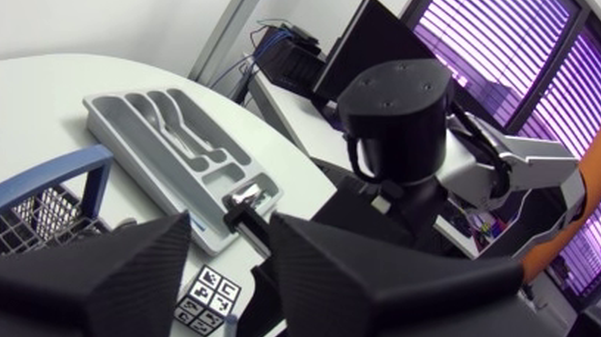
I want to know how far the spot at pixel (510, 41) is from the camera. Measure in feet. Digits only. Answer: 6.2
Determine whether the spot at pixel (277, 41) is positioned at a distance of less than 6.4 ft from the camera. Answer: yep
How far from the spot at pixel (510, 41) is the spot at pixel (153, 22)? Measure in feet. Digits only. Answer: 7.3
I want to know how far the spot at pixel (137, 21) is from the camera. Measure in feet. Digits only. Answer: 2.8
